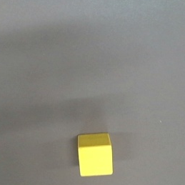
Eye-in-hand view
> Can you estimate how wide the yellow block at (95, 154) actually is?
51 mm wide.
